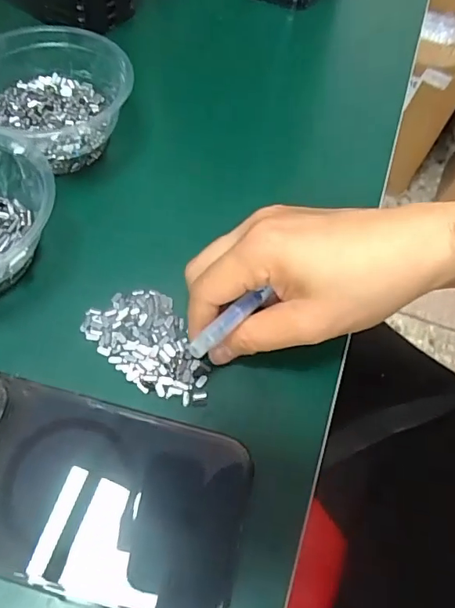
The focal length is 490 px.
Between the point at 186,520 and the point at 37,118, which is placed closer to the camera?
the point at 186,520

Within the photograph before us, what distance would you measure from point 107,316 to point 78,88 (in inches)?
7.29

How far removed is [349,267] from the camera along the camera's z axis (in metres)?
0.226

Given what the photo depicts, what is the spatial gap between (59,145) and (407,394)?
0.359m

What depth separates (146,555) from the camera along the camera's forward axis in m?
0.203

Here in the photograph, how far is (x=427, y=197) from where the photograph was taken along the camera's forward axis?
1.463 metres

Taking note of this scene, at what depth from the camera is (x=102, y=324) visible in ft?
0.913

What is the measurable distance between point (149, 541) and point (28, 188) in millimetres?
213

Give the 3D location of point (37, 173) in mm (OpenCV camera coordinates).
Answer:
(-120, -82, 295)

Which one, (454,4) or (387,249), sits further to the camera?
(454,4)

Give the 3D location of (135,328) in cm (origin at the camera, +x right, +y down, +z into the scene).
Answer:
(-5.3, 1.4, 27.7)

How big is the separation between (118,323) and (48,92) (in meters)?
0.194

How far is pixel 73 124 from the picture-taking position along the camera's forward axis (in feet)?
1.084

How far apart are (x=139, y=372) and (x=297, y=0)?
397 millimetres

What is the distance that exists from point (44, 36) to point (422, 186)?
4.345ft

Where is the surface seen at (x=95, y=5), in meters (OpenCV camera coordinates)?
(-0.112, -0.252, 0.395)

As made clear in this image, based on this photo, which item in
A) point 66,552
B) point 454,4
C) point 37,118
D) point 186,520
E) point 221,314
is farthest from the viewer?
point 454,4

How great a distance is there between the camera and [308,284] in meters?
0.229

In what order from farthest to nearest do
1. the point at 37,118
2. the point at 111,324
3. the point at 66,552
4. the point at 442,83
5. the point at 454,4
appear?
the point at 454,4 → the point at 442,83 → the point at 37,118 → the point at 111,324 → the point at 66,552

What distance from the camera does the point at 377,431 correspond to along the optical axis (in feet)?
1.472

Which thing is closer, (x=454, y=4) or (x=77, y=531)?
(x=77, y=531)

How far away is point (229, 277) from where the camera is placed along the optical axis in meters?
0.235

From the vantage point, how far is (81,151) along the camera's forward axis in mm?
323
